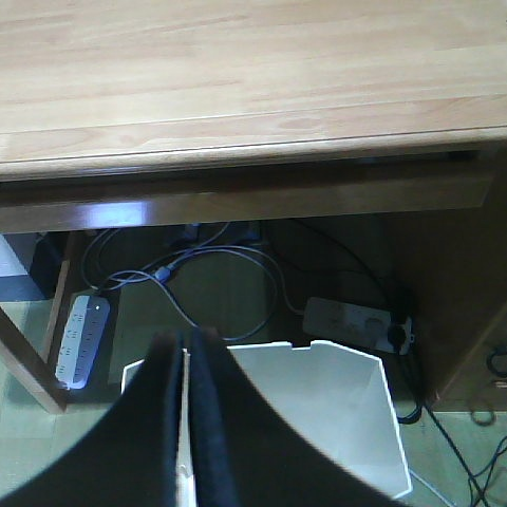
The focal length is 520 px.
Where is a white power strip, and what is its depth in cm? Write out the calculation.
Position in the image: (85, 326)
Edge pixels: (66, 386), (94, 297)
Apparent size = sqrt((94 - 66)^2 + (386 - 297)^2) = 93 px
Physical size ≈ 22.5 cm
Distance from the camera = focal length * physical size / apparent size = 520 * 22.5 / 93 = 125.8 cm
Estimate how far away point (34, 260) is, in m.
1.244
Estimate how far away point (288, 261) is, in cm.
129.0
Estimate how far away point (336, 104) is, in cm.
48.6
